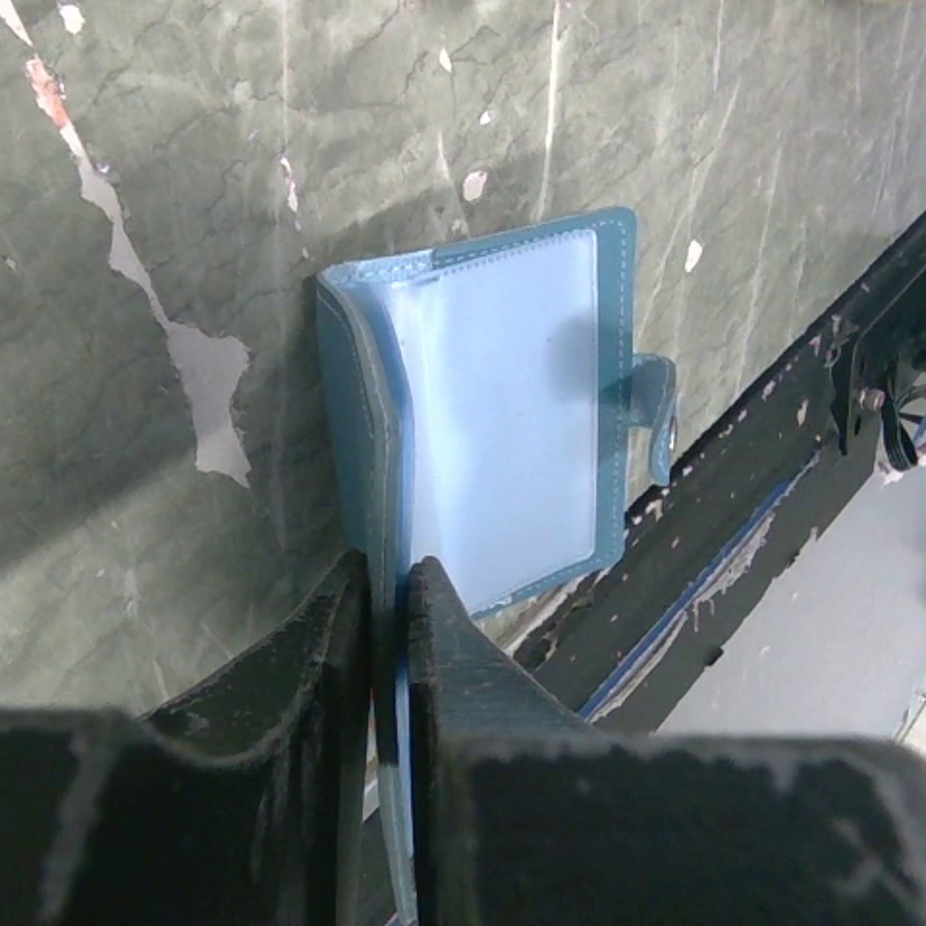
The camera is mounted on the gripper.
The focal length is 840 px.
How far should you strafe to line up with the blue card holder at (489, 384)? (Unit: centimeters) right by 2.0
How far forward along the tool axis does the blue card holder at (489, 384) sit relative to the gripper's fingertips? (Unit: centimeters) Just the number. 5.9
